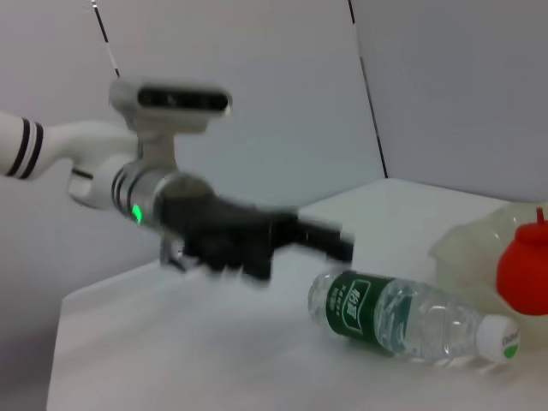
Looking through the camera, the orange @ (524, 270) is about 42.3 cm away.
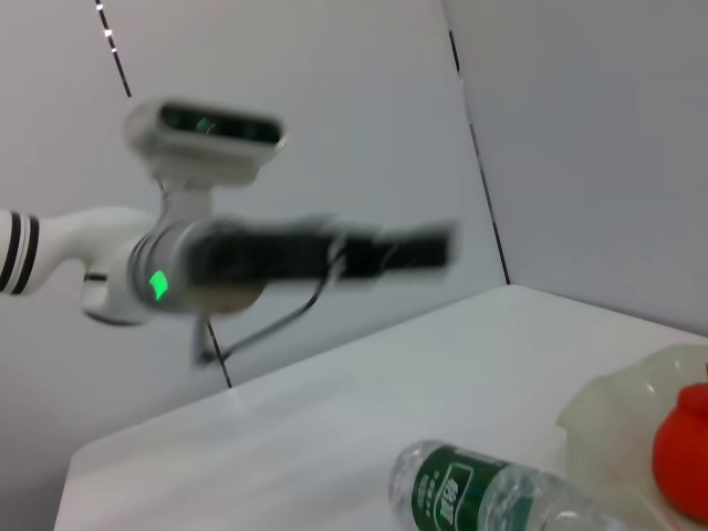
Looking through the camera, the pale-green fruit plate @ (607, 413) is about 45.7 cm away.
